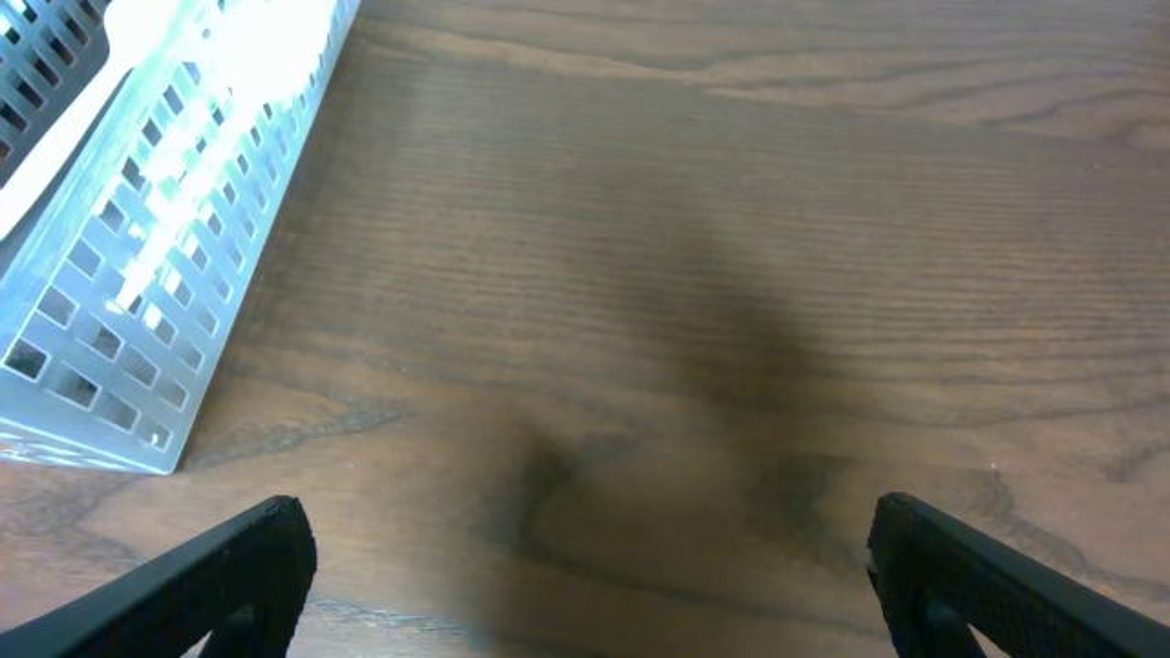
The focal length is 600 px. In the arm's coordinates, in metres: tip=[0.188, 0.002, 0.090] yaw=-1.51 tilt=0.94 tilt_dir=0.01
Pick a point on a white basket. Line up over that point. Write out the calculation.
White basket: at (165, 238)
Where the gripper would land: (557, 598)
Error right in the image: about -0.117 m
Error up in the image: about 0.088 m
Image right, in the arm's axes = (cos(yaw), sin(yaw)) = (cos(-1.51), sin(-1.51)) = (0.061, -0.998)
Image up, in the arm's axes = (-sin(yaw), cos(yaw)) = (0.998, 0.061)
Move = error right * image right + error up * image up = -0.117 * (0.061, -0.998) + 0.088 * (0.998, 0.061) = (0.081, 0.122) m
Target = tip + move = (0.188, 0.002) + (0.081, 0.122) = (0.269, 0.124) m
Length of the move = sqrt(0.081^2 + 0.122^2) = 0.146 m
Lined up to begin with (within 0.02 m)? 0.146 >= 0.02, so no
